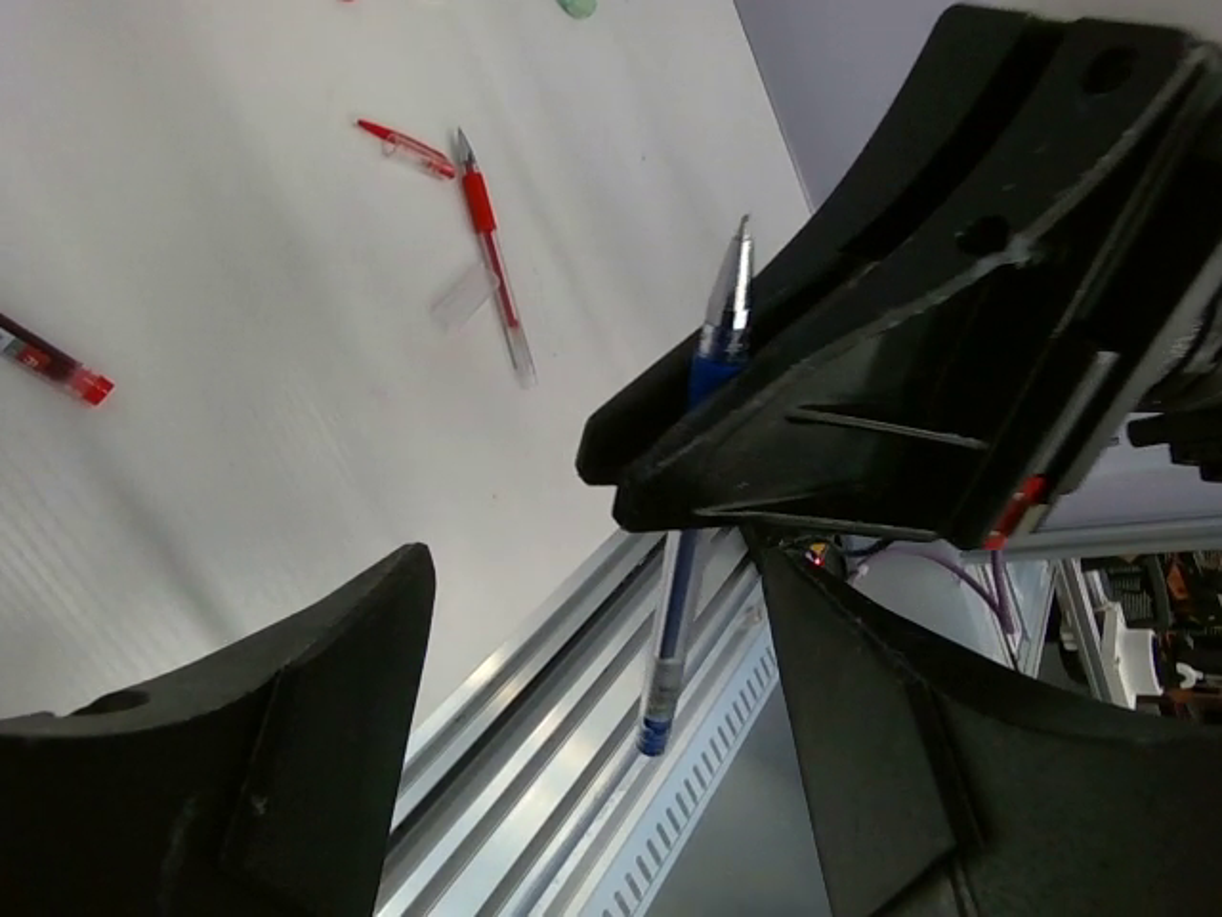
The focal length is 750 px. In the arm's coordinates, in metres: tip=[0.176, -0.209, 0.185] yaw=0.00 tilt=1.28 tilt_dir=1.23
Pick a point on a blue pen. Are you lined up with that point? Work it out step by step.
Blue pen: pixel (718, 362)
Spot straight below the gripper: (237, 603)
Offset right in the image ≈ -0.002 m
Offset up in the image ≈ 0.035 m
Image right, in the arm's axes = (cos(yaw), sin(yaw)) = (cos(0.00), sin(0.00)) = (1.000, 0.000)
Image up, in the arm's axes = (-sin(yaw), cos(yaw)) = (0.000, 1.000)
Move = offset right × image right + offset up × image up = -0.002 × (1.000, 0.000) + 0.035 × (0.000, 1.000) = (-0.002, 0.035) m
Goal = tip + move = (0.176, -0.209) + (-0.002, 0.035) = (0.174, -0.174) m
Distance to move = √((-0.002)² + 0.035²) = 0.035 m
Lined up (within 0.02 m)? 0.035 ≥ 0.02, so no
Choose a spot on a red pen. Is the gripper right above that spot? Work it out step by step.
Red pen: pixel (472, 180)
Spot straight below the gripper: (237, 603)
Offset right in the image ≈ 0.082 m
Offset up in the image ≈ 0.216 m
Image right, in the arm's axes = (cos(yaw), sin(yaw)) = (cos(0.00), sin(0.00)) = (1.000, 0.000)
Image up, in the arm's axes = (-sin(yaw), cos(yaw)) = (0.000, 1.000)
Move = offset right × image right + offset up × image up = 0.082 × (1.000, 0.000) + 0.216 × (0.000, 1.000) = (0.082, 0.216) m
Goal = tip + move = (0.176, -0.209) + (0.082, 0.216) = (0.258, 0.007) m
Distance to move = √(0.082² + 0.216²) = 0.231 m
Lined up (within 0.02 m)? 0.231 ≥ 0.02, so no
